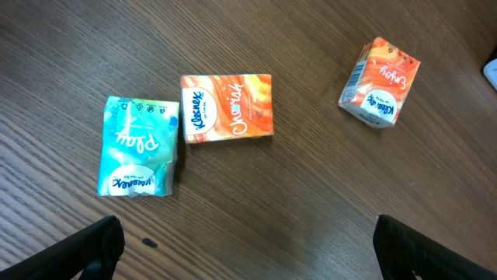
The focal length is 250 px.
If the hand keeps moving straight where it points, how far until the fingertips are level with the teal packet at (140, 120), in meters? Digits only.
0.091
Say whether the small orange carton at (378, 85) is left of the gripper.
no
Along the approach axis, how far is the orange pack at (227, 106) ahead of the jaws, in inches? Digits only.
4.6
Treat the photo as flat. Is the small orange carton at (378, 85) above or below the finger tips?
above
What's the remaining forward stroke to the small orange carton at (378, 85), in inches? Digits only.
6.4
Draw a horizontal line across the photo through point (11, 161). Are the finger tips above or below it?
below
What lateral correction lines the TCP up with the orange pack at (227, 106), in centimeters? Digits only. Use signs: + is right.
-1.6
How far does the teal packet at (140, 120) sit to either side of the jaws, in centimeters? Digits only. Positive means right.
-7.4
